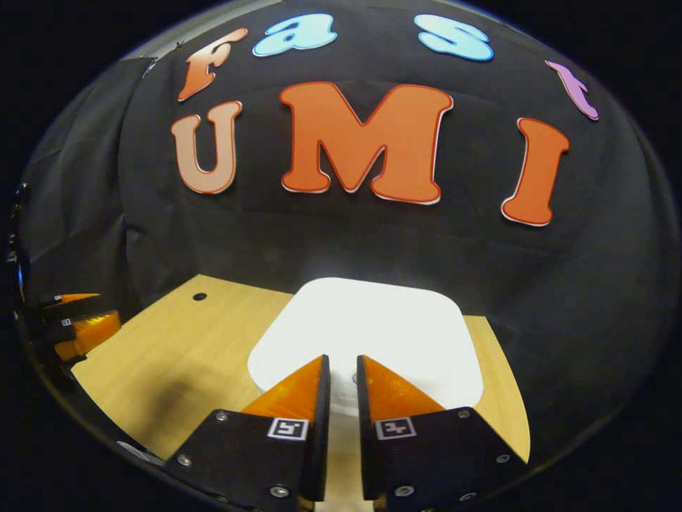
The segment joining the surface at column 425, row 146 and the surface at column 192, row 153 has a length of 23.7 inches.
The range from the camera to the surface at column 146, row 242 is 23.3 inches.
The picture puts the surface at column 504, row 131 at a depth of 11.4 inches.
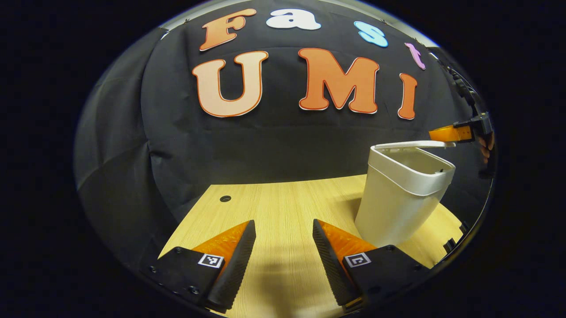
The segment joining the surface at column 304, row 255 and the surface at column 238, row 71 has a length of 30.3 inches.
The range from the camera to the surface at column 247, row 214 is 20.8 inches.
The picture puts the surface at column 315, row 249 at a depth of 13.6 inches.
